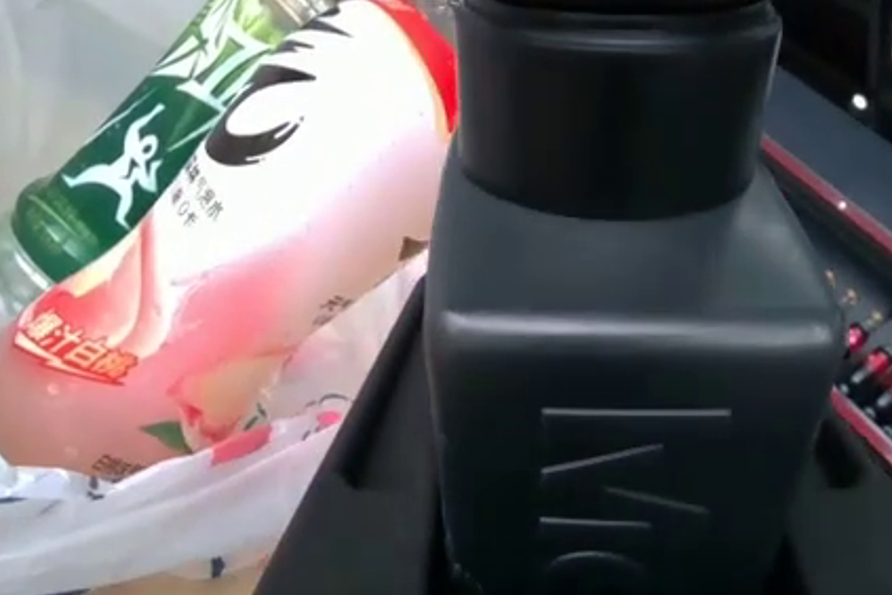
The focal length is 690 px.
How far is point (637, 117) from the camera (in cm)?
6.1
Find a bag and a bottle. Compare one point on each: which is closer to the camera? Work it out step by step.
Bag: at (15, 22), depth ≈ 26.0 cm
Bottle: at (133, 363), depth ≈ 18.2 cm
Comparison: 18.2 < 26.0
Closer to the camera: bottle
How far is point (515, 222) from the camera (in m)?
0.067
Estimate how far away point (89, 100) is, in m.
0.290
